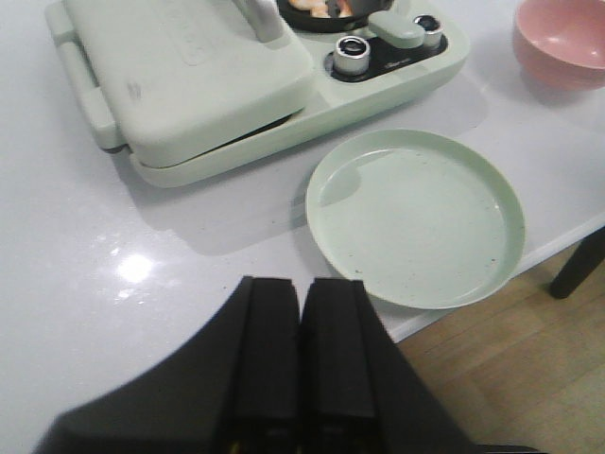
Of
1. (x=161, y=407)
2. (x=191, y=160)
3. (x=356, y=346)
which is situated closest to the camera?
(x=161, y=407)

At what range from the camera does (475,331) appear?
1192mm

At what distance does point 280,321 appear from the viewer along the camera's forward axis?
0.095 metres

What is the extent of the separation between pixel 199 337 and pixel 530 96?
521 mm

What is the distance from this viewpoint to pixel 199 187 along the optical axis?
1.414 feet

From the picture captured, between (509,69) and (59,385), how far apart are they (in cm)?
53.8

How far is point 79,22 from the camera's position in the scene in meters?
0.412

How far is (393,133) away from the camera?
44.9cm

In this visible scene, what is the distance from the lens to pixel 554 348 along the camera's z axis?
3.837ft

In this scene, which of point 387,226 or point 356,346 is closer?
point 356,346

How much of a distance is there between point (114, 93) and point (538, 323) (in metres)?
1.193

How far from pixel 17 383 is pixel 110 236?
0.416 ft

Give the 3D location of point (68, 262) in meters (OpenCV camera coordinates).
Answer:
(-0.195, 0.047, 0.387)

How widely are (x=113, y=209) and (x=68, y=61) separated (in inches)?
5.37

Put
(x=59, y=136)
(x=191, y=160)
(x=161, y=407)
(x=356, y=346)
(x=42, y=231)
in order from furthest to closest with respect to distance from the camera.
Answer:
1. (x=59, y=136)
2. (x=42, y=231)
3. (x=191, y=160)
4. (x=356, y=346)
5. (x=161, y=407)

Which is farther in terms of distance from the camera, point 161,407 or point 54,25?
point 54,25

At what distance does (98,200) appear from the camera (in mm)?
422

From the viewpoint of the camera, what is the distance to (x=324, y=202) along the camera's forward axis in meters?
0.417

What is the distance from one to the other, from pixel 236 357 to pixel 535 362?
1.269 metres

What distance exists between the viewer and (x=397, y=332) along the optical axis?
0.358m

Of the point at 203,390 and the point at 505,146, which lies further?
the point at 505,146

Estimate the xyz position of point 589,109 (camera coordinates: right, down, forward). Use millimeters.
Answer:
(307, -104, 501)

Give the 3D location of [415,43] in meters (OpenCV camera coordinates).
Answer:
(0.097, -0.141, 0.405)
